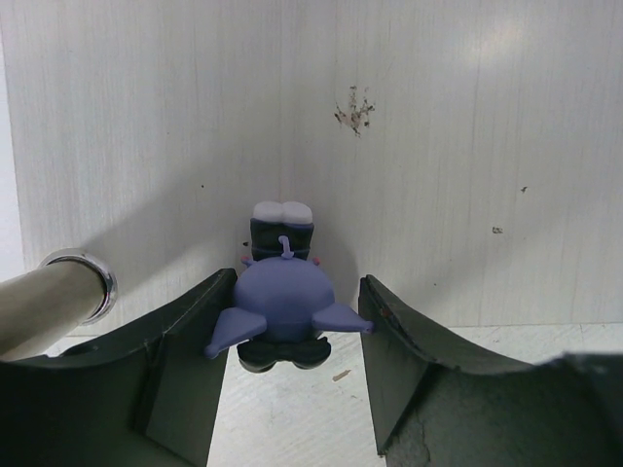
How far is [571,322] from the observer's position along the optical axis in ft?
0.566

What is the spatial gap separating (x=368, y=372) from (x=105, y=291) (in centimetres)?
10.6

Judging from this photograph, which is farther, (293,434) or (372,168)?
(293,434)

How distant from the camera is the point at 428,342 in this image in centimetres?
8.1

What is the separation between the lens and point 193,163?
0.149 metres

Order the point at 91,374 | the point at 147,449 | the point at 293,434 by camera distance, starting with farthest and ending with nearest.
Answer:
the point at 293,434 → the point at 147,449 → the point at 91,374

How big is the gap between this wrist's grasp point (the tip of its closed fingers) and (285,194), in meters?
0.035

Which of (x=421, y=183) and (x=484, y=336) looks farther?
(x=484, y=336)

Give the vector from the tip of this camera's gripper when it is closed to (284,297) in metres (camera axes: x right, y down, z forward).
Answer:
(-0.003, 0.001, -0.030)

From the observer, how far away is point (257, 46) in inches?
5.69

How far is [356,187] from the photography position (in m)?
0.155

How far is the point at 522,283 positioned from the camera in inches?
6.59

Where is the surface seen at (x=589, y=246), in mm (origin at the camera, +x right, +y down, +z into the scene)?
(124, 4, 168)

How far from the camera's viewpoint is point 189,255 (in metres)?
0.154

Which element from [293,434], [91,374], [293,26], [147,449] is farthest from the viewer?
[293,434]

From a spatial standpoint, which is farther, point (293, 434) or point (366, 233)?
point (293, 434)

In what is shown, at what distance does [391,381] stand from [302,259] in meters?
0.059

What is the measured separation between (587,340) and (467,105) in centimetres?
19.5

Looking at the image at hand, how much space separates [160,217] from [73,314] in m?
0.046

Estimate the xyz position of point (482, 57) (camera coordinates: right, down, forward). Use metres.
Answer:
(0.069, -0.072, 0.152)

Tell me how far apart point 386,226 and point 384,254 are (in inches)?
0.47

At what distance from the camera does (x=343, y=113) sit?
151 millimetres

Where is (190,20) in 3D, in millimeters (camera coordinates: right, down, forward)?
(-45, -81, 142)

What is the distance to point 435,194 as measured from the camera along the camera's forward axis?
15.8 cm

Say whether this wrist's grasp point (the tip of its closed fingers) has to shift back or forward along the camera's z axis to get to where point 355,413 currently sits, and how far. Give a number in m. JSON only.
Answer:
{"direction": "forward", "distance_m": 0.093}

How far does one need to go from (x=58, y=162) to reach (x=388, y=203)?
130 mm

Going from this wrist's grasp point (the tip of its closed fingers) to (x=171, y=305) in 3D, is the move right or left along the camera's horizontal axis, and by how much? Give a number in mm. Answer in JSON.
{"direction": "left", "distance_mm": 33}
